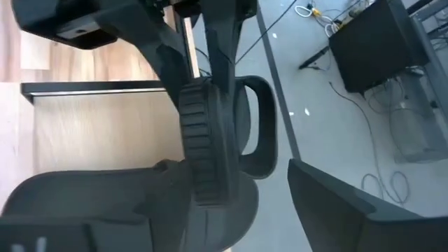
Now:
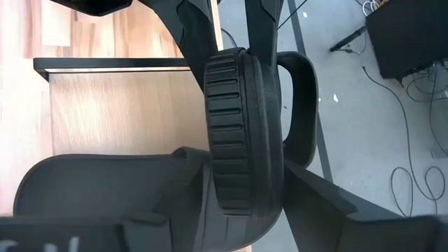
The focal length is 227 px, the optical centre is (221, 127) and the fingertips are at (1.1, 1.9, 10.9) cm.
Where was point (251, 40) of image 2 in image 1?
[213, 72]
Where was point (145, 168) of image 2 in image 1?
[128, 180]
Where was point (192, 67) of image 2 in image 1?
[169, 91]
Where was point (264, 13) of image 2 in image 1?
[221, 53]
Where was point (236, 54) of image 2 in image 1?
[202, 84]
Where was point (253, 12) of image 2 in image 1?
[213, 52]
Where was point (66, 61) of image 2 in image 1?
[52, 86]
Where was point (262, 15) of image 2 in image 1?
[220, 55]
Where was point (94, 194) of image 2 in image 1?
[79, 208]
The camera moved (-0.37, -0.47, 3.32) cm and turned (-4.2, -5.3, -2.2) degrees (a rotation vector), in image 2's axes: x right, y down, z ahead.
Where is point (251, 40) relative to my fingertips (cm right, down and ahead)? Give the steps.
Match in image 1: (213, 72)
Lens distortion: small
Without the rotation = (213, 72) rotated by (4.2, 5.3, 2.2) degrees = (237, 54)
Shift in x = 237 − 251 = -14 px
Pixels from centre = 237 − 221 = 16 px
Depth = (focal length × move right − pixels from centre × move ahead) ÷ shift = (227 × (-0.37) − 16 × 3.32) ÷ (-14) = (-83.99 − 53.12) ÷ (-14) = -137.11 ÷ (-14) = 9.8 cm
Right of the camera = (x − centre x) × depth ÷ focal length = (251 − 221) × 9.8 ÷ 227 = 1.3 cm
Down from the camera = (y − centre y) × depth ÷ focal length = (40 − 127) × 9.8 ÷ 227 = -3.8 cm
Offset = (right, down, depth) − fingertips = (1.3, -3.8, 9.8) − (1.1, 1.9, 10.9) = (0.2, -5.7, -1.1) cm
Would the fingertips close on that exact spot? no
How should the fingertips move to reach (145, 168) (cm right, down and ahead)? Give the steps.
Match in image 1: (128, 180)
Lens distortion: small, but the parallax is too slight for a reliable depth
Depth by eye ≈ 23.0 cm
Right of the camera = (x − centre x) × depth ÷ focal length = (145 − 221) × 23.0 ÷ 227 = -7.7 cm
Down from the camera = (y − centre y) × depth ÷ focal length = (168 − 127) × 23.0 ÷ 227 = 4.2 cm
Offset = (right, down, depth) − fingertips = (-7.7, 4.2, 23.0) − (1.1, 1.9, 10.9) = (-8.8, 2.3, 12.1) cm
Would the fingertips close on that exact spot? no
